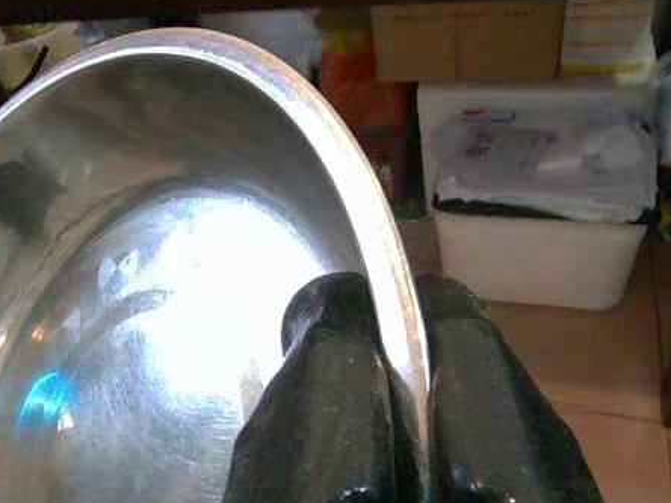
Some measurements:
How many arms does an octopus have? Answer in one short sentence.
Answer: An octopus has eight arms.
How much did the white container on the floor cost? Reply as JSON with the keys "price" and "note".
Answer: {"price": null, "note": "The photo doesn't show what the container cost, so I can't tell."}
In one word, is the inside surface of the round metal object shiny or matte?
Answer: Shiny
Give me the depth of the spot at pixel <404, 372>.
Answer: 72 mm
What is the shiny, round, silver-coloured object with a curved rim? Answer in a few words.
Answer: A metal bowl or dish
